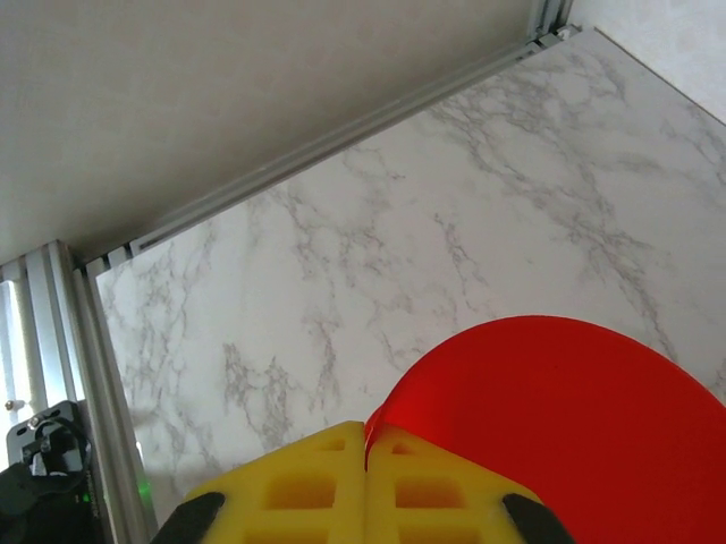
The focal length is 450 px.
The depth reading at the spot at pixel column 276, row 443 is 40.8 centimetres.
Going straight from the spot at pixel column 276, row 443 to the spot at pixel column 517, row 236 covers 31.6 centimetres.
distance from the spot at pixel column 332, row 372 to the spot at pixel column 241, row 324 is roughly 11.3 centimetres
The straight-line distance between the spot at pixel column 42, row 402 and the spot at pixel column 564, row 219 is 57.6 centimetres.
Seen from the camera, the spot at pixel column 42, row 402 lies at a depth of 45.8 centimetres.
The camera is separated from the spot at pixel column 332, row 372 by 43.0 centimetres.
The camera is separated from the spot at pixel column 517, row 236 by 46.6 centimetres.
